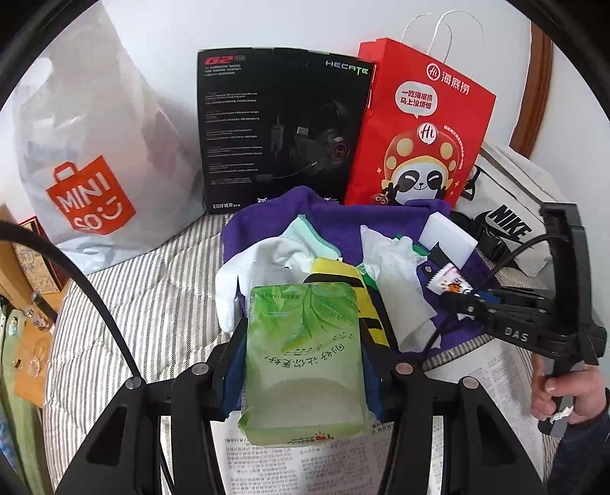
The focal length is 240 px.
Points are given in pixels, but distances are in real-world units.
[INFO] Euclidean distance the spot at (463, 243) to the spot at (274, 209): 0.257m.
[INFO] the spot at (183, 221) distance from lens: 0.289m.
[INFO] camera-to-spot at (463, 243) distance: 0.263m.
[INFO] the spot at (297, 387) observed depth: 0.078m.
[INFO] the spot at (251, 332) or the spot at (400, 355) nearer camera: The spot at (251, 332).
